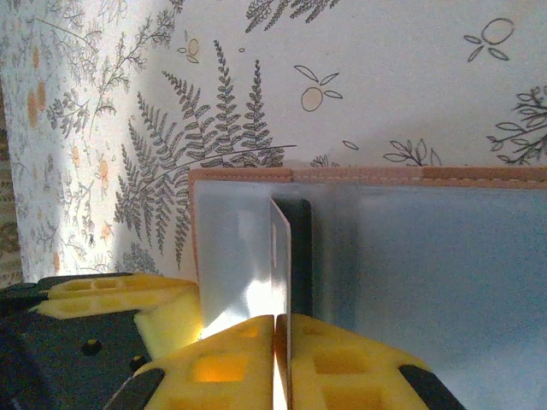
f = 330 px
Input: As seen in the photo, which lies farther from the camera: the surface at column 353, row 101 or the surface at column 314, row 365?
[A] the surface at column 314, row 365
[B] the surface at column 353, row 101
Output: [B] the surface at column 353, row 101
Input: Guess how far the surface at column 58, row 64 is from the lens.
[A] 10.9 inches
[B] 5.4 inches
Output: [A] 10.9 inches
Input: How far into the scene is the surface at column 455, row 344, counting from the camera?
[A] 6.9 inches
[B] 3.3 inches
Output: [B] 3.3 inches
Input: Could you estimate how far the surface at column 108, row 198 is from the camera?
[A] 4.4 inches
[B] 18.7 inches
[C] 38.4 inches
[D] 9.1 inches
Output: [D] 9.1 inches
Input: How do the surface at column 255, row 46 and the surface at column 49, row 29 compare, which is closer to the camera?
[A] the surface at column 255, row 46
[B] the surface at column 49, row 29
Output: [A] the surface at column 255, row 46
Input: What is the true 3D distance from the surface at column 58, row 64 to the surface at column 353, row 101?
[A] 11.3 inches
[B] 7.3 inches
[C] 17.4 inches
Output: [A] 11.3 inches
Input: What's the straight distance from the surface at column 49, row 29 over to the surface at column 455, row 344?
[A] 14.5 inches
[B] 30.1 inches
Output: [A] 14.5 inches
